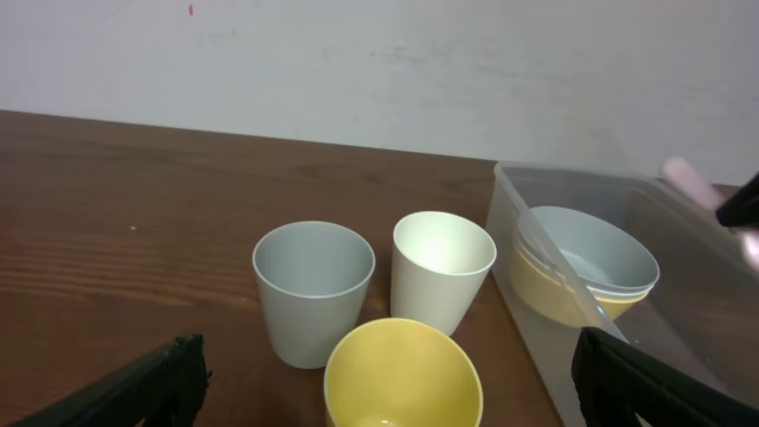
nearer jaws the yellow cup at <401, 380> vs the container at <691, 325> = the yellow cup
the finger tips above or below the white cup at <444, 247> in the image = below
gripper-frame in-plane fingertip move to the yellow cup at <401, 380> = 12 millimetres to the right, then 115 millimetres down
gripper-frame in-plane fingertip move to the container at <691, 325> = 279 millimetres to the right, then 169 millimetres down
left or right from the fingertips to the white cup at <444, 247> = right
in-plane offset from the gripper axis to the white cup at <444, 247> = 51 millimetres to the right, then 94 millimetres down
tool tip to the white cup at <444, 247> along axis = 206 millimetres
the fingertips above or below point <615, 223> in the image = below
